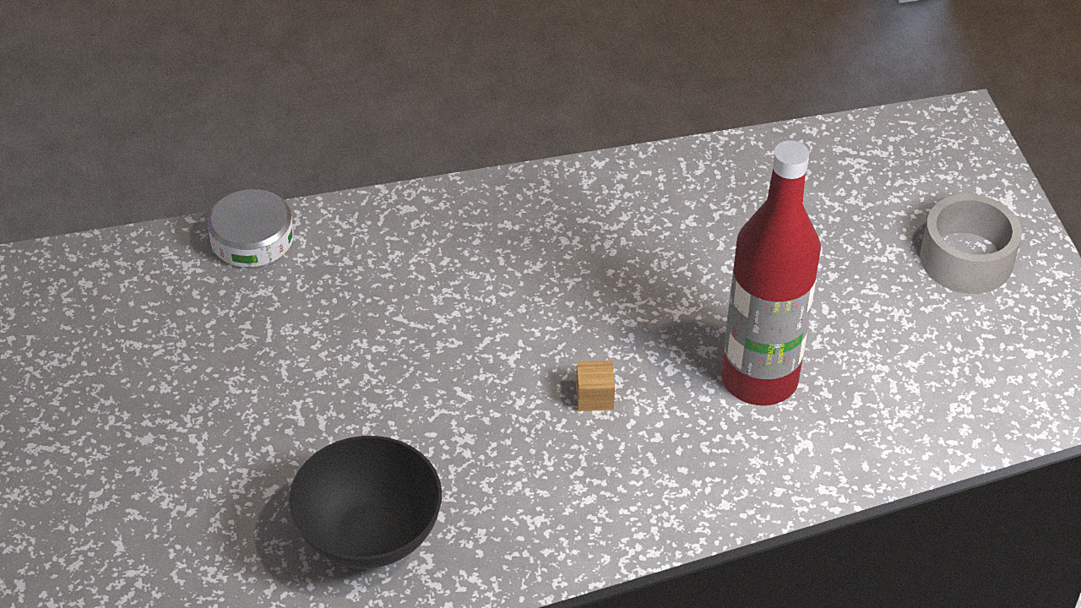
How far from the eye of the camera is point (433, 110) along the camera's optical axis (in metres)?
3.314

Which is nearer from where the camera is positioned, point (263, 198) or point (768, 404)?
point (768, 404)

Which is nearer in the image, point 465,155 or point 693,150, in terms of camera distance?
point 693,150

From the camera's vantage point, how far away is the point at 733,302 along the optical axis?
1.852 m

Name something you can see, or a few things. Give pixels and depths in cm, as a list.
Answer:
- bowl [366,501]: 183.9 cm

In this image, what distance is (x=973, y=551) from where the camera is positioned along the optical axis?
4.424 feet

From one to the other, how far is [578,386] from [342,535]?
26.9 cm

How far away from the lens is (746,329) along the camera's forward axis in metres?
1.852

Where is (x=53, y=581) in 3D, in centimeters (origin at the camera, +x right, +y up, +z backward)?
(-43.4, -24.7, -178.4)

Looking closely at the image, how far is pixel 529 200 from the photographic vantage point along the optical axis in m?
2.104

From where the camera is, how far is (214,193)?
10.438 feet

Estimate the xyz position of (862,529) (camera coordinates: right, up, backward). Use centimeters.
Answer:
(20.5, -14.4, -127.5)

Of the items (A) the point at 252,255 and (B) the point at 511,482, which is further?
(A) the point at 252,255

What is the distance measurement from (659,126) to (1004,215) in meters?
1.308

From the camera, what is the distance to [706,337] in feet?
6.498

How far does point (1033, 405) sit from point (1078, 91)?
1.562 m

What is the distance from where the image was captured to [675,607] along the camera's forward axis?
1.264 m

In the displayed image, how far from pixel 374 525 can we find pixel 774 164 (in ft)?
1.597
